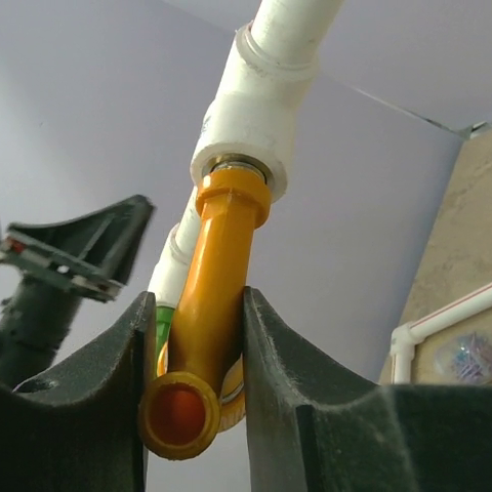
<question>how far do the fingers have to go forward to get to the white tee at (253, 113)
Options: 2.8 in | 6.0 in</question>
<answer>2.8 in</answer>
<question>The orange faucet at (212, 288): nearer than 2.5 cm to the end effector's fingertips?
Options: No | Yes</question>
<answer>Yes</answer>
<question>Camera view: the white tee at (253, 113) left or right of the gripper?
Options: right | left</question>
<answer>right</answer>
